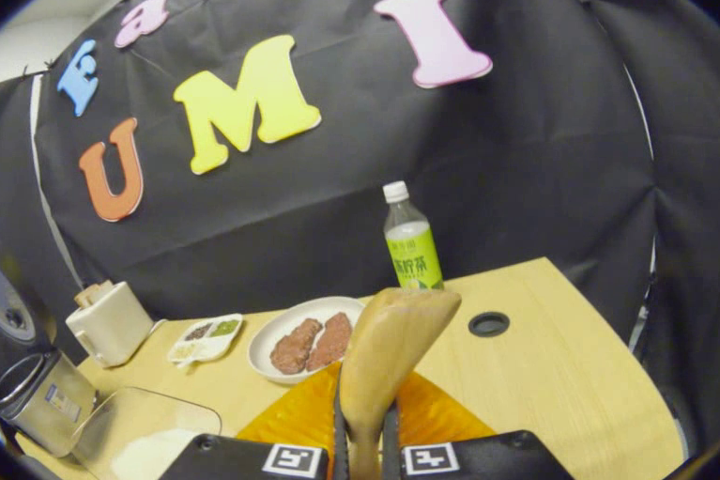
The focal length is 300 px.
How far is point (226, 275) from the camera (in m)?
0.70
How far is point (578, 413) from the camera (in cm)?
17.9
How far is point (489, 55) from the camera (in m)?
0.45
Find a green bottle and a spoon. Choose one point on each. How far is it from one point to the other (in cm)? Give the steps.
Green bottle: at (405, 228), depth ≈ 38.4 cm
Spoon: at (405, 316), depth ≈ 9.2 cm
Difference across the image ≈ 6.9 cm
Depth difference = 38.4 - 9.2 = 29.2 cm
Total distance = √(difference across the image² + depth difference²) = √(6.9² + 29.2²) = 30.0 cm
